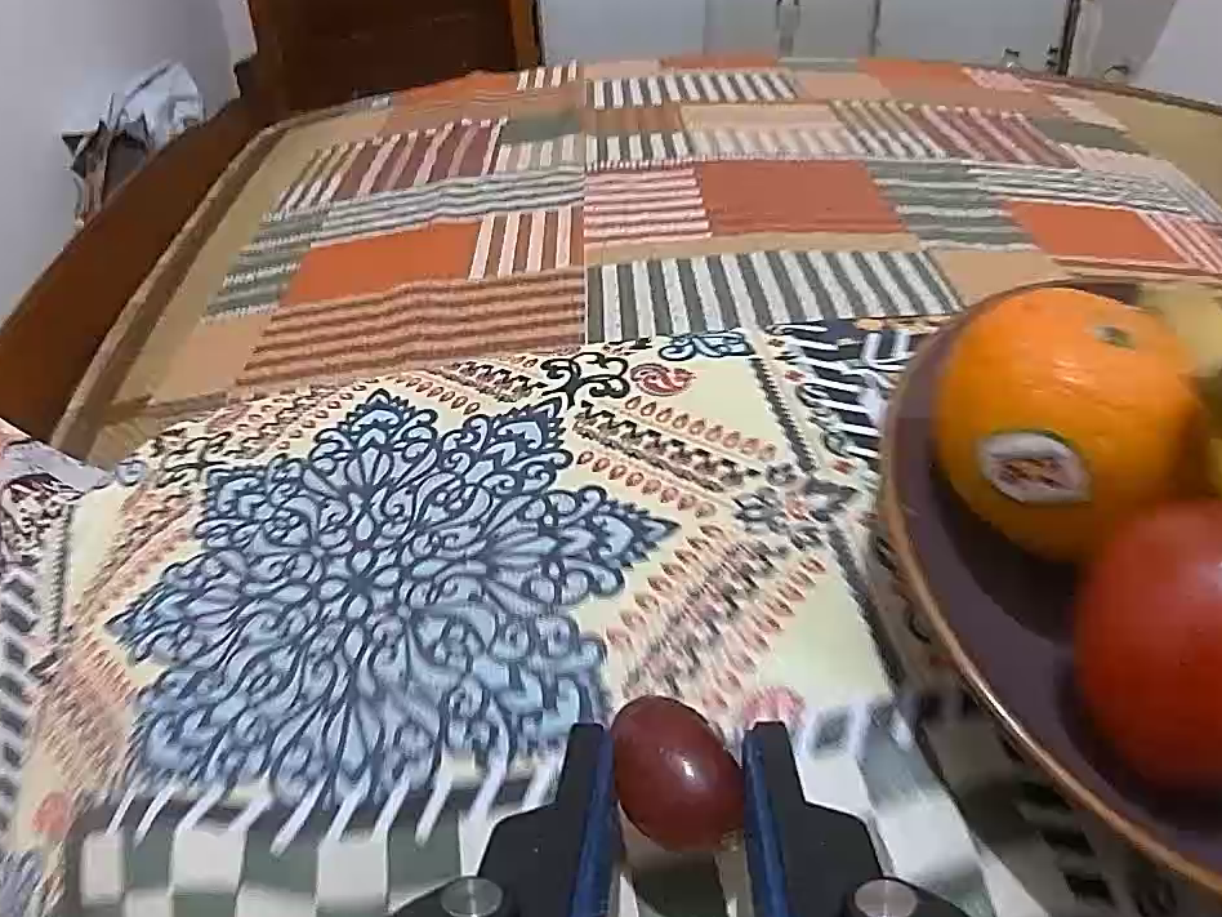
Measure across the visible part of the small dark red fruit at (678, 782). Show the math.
Physical span: about 2.5 cm
Edge pixels: (675, 698), (682, 852)
Apparent span = sqrt((682 - 675)^2 + (852 - 698)^2) = 154 px
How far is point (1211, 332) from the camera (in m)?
0.162
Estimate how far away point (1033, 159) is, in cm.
80.2
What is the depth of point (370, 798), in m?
0.140
